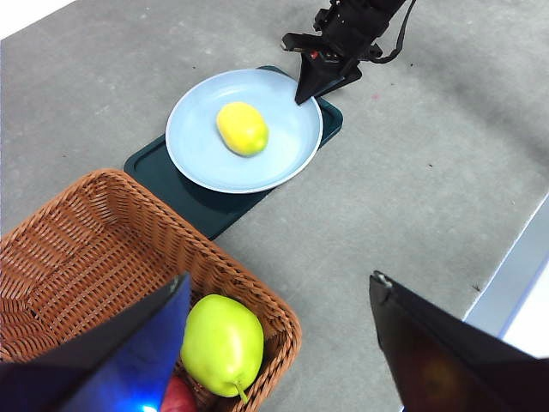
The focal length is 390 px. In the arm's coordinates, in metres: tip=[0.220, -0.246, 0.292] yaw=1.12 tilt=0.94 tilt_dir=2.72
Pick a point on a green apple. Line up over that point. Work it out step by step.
Green apple: pixel (221, 349)
Where the gripper would land: (292, 401)
Error right in the image ≈ -0.055 m
Error up in the image ≈ 0.026 m
Image right, in the arm's axes = (cos(yaw), sin(yaw)) = (cos(1.12), sin(1.12)) = (0.436, 0.900)
Image up, in the arm's axes = (-sin(yaw), cos(yaw)) = (-0.900, 0.436)
Move = error right * image right + error up * image up = -0.055 * (0.436, 0.900) + 0.026 * (-0.900, 0.436) = (-0.047, -0.038) m
Target = tip + move = (0.220, -0.246) + (-0.047, -0.038) = (0.173, -0.284) m
Length of the move = sqrt((-0.047)^2 + (-0.038)^2) = 0.060 m
Lined up to begin with (within 0.02 m)? 0.060 >= 0.02, so no
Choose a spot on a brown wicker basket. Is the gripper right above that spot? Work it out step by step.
Brown wicker basket: pixel (104, 244)
Where the gripper would land: (292, 401)
Error right in the image ≈ -0.210 m
Error up in the image ≈ 0.158 m
Image right, in the arm's axes = (cos(yaw), sin(yaw)) = (cos(1.12), sin(1.12)) = (0.436, 0.900)
Image up, in the arm's axes = (-sin(yaw), cos(yaw)) = (-0.900, 0.436)
Move = error right * image right + error up * image up = -0.210 * (0.436, 0.900) + 0.158 * (-0.900, 0.436) = (-0.234, -0.120) m
Target = tip + move = (0.220, -0.246) + (-0.234, -0.120) = (-0.014, -0.366) m
Length of the move = sqrt((-0.234)^2 + (-0.120)^2) = 0.263 m
Lined up (within 0.02 m)? 0.263 >= 0.02, so no
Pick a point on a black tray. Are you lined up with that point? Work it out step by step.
Black tray: pixel (210, 210)
Where the gripper would land: (292, 401)
Error right in the image ≈ -0.095 m
Error up in the image ≈ 0.203 m
Image right, in the arm's axes = (cos(yaw), sin(yaw)) = (cos(1.12), sin(1.12)) = (0.436, 0.900)
Image up, in the arm's axes = (-sin(yaw), cos(yaw)) = (-0.900, 0.436)
Move = error right * image right + error up * image up = -0.095 * (0.436, 0.900) + 0.203 * (-0.900, 0.436) = (-0.224, 0.003) m
Target = tip + move = (0.220, -0.246) + (-0.224, 0.003) = (-0.004, -0.243) m
Length of the move = sqrt((-0.224)^2 + 0.003^2) = 0.224 m
Lined up (within 0.02 m)? 0.224 >= 0.02, so no
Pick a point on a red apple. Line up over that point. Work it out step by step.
Red apple: pixel (177, 396)
Where the gripper would land: (292, 401)
Error right in the image ≈ -0.090 m
Error up in the image ≈ -0.005 m
Image right, in the arm's axes = (cos(yaw), sin(yaw)) = (cos(1.12), sin(1.12)) = (0.436, 0.900)
Image up, in the arm's axes = (-sin(yaw), cos(yaw)) = (-0.900, 0.436)
Move = error right * image right + error up * image up = -0.090 * (0.436, 0.900) + (-0.005) * (-0.900, 0.436) = (-0.035, -0.083) m
Target = tip + move = (0.220, -0.246) + (-0.035, -0.083) = (0.185, -0.329) m
Length of the move = sqrt((-0.035)^2 + (-0.083)^2) = 0.090 m
Lined up to begin with (within 0.02 m)? 0.090 >= 0.02, so no
